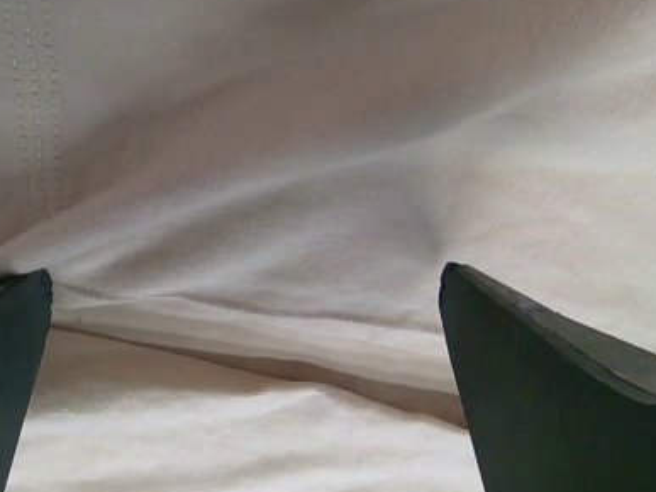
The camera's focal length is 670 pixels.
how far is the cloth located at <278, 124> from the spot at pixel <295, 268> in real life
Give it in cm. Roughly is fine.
around 4 cm
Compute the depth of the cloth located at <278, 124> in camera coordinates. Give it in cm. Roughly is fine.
around 13 cm
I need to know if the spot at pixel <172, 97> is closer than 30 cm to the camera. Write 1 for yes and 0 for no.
1
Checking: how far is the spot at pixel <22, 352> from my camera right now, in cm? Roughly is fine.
around 13 cm
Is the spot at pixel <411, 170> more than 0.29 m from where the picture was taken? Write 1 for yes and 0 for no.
0
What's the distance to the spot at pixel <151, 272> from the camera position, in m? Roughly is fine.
around 0.14 m
